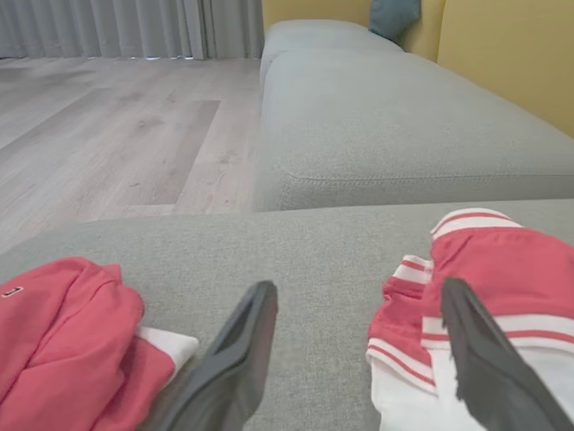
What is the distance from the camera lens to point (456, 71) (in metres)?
1.332

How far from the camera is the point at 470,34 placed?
1236mm

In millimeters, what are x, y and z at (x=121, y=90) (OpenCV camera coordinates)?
(-923, -702, 2630)

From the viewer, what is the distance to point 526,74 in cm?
92.5

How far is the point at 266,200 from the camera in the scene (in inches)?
24.97

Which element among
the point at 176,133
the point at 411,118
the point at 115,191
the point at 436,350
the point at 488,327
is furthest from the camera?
the point at 176,133

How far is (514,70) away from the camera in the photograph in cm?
97.3

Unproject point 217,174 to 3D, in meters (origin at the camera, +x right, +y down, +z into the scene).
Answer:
(-0.224, -0.135, 1.488)

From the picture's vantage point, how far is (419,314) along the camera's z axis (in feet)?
0.750

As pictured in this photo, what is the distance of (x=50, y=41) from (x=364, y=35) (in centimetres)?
277.8

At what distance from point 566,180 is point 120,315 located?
2.059 feet

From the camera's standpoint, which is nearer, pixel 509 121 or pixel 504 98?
pixel 509 121

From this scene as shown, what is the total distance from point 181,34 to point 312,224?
3.574 m

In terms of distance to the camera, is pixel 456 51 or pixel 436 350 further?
pixel 456 51

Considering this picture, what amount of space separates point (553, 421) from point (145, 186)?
4.718ft

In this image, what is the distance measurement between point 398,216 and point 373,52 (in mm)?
1147

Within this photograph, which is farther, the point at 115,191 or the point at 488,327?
the point at 115,191

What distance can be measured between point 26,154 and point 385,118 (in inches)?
58.23

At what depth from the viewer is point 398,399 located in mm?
185

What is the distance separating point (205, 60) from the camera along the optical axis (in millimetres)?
3545

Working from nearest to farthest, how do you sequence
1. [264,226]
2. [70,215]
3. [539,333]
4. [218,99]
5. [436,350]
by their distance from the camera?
[539,333]
[436,350]
[264,226]
[70,215]
[218,99]

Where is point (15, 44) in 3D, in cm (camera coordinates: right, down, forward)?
(-204.4, -129.0, 362.2)

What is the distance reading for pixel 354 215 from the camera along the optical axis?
1.353 feet
